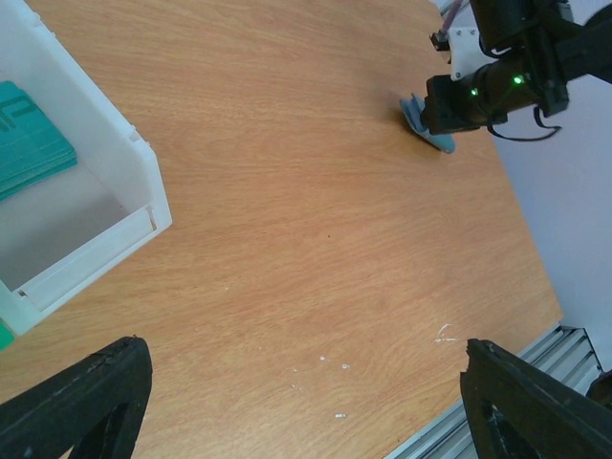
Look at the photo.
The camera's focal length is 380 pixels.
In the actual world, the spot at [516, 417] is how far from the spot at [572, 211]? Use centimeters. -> approx. 77.5 centimeters
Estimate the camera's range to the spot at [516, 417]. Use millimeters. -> approx. 76 millimeters
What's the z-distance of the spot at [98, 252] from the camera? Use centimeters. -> approx. 24.3 centimeters
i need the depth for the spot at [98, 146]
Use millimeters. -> approx. 264 millimeters
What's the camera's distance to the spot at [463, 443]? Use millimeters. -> approx. 435 millimeters
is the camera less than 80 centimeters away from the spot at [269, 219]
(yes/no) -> yes
